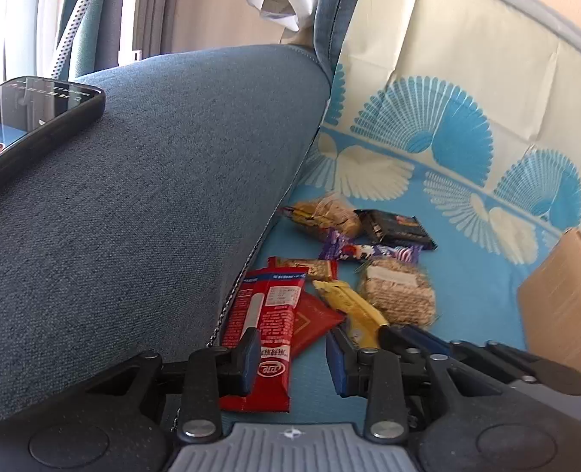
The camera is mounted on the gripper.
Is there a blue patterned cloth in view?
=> Yes
